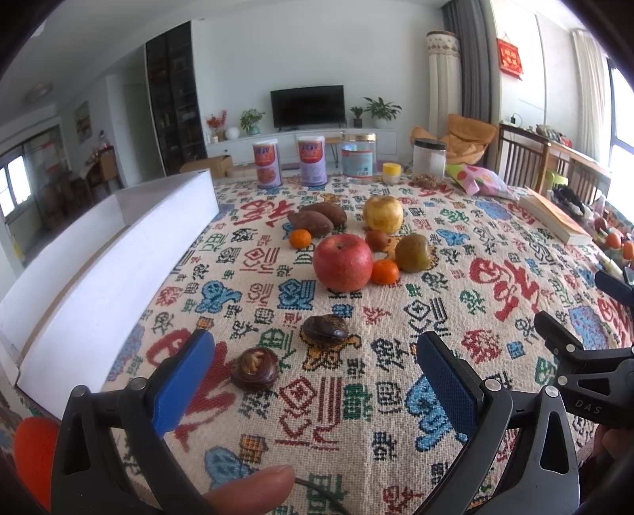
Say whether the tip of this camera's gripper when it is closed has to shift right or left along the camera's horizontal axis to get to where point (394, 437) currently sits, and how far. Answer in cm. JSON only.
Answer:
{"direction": "right", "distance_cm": 6.1}

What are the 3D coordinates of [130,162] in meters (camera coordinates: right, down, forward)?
(-3.218, -1.746, 3.134)

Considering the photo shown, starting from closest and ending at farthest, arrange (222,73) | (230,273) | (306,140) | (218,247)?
(230,273)
(218,247)
(306,140)
(222,73)

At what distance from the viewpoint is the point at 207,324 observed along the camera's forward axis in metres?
0.25

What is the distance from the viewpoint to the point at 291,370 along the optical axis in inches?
7.93

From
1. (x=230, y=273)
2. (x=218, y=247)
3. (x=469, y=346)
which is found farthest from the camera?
(x=218, y=247)

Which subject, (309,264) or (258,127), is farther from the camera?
(258,127)

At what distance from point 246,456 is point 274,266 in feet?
0.77

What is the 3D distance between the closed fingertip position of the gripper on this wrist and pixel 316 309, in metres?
0.13

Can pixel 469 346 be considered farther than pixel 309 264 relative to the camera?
No

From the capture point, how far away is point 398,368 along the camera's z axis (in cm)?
19.1

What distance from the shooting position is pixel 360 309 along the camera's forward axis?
0.825ft

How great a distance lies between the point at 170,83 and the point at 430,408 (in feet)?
12.36

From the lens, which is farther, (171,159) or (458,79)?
(171,159)

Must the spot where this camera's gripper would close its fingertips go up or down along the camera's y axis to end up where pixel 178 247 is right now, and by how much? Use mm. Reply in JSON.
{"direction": "up", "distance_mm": 58}

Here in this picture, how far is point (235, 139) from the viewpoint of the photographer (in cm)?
265.0

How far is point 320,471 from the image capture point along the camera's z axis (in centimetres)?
12.7

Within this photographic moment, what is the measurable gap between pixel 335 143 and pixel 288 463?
2713 millimetres

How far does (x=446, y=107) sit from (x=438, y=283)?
2.76m

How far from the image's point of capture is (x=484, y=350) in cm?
18.8

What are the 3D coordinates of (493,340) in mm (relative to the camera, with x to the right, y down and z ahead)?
(186, 80, 193)

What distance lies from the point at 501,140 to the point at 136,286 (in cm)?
274.3

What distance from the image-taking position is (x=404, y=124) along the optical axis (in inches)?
96.93

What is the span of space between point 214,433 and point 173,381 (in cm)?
13.2

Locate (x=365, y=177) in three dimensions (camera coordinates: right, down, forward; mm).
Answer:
(125, -203, 553)

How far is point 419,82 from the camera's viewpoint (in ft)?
7.00

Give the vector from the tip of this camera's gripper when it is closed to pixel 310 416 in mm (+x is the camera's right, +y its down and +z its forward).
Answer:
(-2, 86, 35)
